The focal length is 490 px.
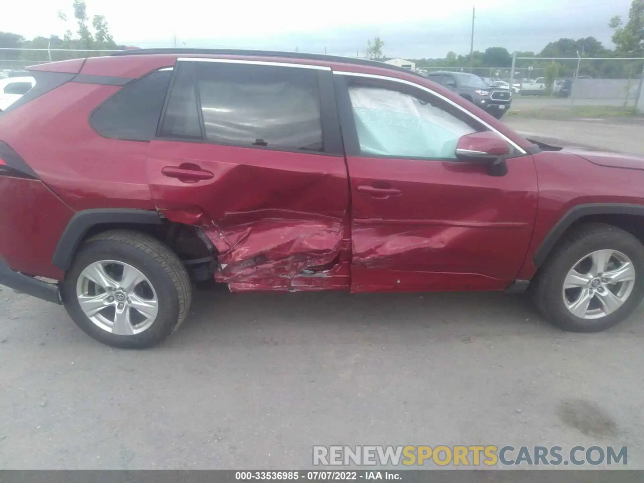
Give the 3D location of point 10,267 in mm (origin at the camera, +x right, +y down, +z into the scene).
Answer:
(-2115, 179, 3320)

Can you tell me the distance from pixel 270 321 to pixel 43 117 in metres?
2.13

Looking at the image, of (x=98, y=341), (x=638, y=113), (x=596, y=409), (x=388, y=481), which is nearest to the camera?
(x=388, y=481)

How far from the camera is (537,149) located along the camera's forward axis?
3.46 meters

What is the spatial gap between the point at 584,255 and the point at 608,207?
0.36m

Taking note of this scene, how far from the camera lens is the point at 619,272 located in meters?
3.55

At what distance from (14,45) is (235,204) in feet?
120

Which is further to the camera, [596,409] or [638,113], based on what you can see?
[638,113]

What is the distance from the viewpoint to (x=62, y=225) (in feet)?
10.4

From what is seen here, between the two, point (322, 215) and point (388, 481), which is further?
point (322, 215)

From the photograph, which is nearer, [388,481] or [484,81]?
[388,481]

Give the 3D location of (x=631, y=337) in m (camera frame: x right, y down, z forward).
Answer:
(2.31, 0.72, 3.65)

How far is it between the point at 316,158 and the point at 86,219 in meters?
1.52

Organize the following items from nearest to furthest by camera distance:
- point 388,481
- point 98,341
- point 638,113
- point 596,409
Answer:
1. point 388,481
2. point 596,409
3. point 98,341
4. point 638,113

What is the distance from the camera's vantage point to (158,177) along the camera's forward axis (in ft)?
10.1

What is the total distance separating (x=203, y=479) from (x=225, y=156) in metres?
1.84

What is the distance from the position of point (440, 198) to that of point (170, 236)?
1.89 metres

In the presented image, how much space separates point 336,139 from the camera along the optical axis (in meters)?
3.21

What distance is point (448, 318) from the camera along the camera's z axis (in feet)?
12.8

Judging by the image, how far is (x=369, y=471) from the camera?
2.49 metres

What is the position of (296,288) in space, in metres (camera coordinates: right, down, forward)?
(-0.18, 0.33, 3.45)

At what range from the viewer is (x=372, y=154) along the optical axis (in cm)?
322

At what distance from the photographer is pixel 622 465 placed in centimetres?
251
